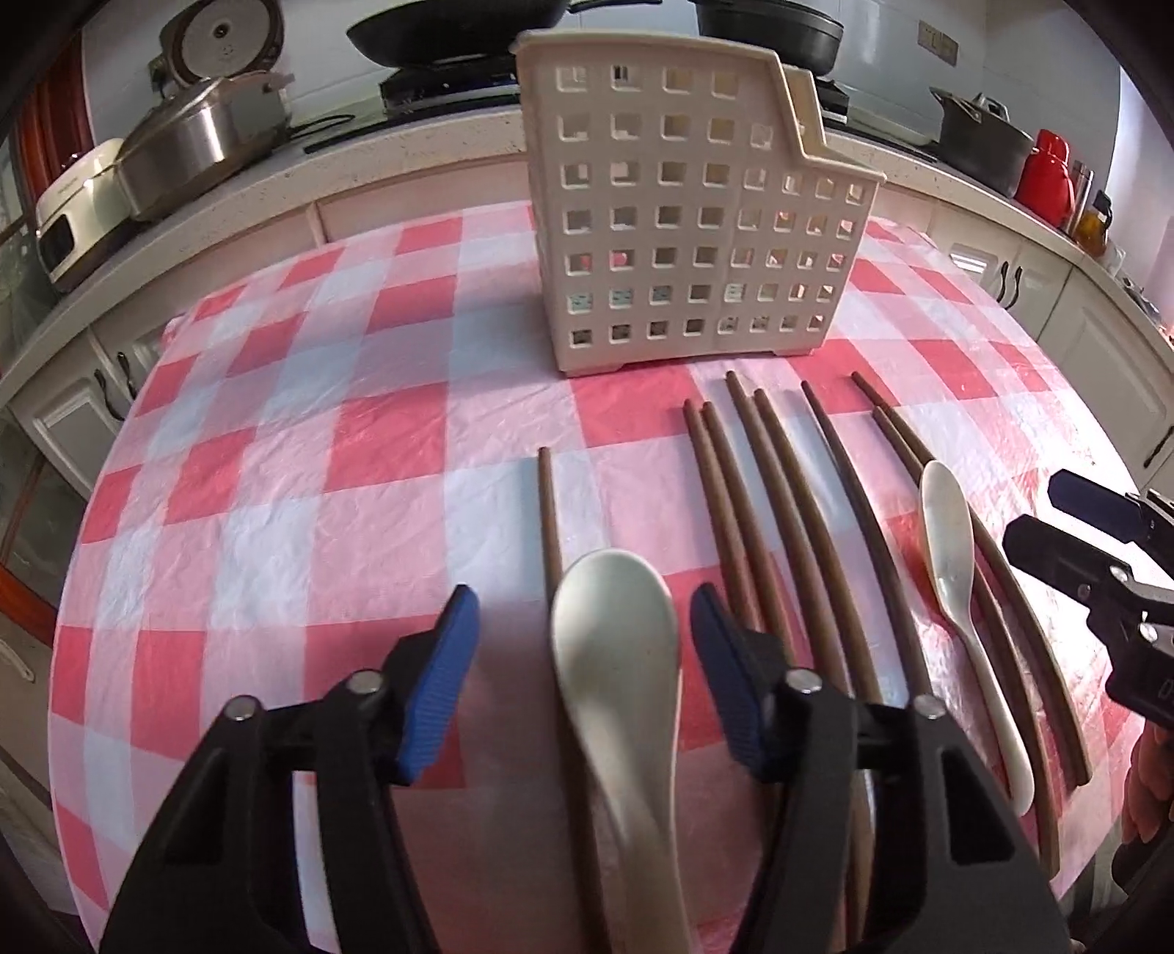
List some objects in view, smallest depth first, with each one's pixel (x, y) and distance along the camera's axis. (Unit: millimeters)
1. brown wooden chopstick: [576, 782]; 109 mm
2. brown wooden chopstick: [914, 665]; 117 mm
3. brown wooden chopstick: [861, 671]; 119 mm
4. white spoon: [614, 636]; 122 mm
5. brown wooden chopstick: [816, 609]; 134 mm
6. white spoon: [947, 528]; 135 mm
7. beige plastic basket: [690, 197]; 139 mm
8. brown wooden chopstick: [765, 581]; 141 mm
9. brown wooden chopstick: [734, 563]; 145 mm

